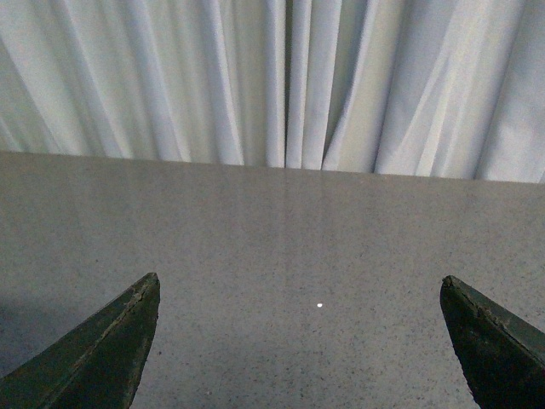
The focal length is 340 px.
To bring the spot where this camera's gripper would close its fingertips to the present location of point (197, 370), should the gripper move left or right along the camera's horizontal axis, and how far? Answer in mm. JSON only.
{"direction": "left", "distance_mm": 76}

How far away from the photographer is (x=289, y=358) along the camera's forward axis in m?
0.318

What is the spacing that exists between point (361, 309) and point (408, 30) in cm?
40.6

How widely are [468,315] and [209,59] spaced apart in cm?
59.8

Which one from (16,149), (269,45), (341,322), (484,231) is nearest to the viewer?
(341,322)

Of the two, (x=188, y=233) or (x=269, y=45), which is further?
(x=269, y=45)

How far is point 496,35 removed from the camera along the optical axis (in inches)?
19.31

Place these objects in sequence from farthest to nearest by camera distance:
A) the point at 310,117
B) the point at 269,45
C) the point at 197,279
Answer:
the point at 310,117 → the point at 269,45 → the point at 197,279

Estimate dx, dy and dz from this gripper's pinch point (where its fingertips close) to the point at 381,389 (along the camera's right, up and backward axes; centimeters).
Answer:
(8.6, -13.4, -19.0)

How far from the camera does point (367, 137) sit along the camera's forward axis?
622 mm

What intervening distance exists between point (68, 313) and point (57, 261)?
0.357 ft

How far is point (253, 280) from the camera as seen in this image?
40.6 cm

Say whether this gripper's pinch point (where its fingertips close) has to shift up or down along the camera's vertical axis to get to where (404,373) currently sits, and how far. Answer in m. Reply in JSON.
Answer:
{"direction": "down", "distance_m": 0.126}

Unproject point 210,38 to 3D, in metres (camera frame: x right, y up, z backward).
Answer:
(-0.103, 0.281, -0.557)

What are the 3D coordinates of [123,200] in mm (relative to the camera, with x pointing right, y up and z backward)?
(-255, 14, -579)

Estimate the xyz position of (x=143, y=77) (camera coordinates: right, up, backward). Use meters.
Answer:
(-0.241, 0.245, -0.629)

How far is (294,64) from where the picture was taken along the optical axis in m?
0.553

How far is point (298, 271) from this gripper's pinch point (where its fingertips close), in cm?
32.5

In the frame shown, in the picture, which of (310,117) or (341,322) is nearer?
(341,322)

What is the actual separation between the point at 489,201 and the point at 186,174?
1.756ft

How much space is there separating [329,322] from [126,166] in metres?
0.539

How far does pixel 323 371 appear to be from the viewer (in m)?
0.305

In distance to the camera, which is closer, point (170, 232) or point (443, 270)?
point (443, 270)

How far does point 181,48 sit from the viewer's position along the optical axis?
1.997 feet

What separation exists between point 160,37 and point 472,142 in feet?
1.881

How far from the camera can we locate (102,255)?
1.492 ft

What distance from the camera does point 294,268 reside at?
42.3 centimetres
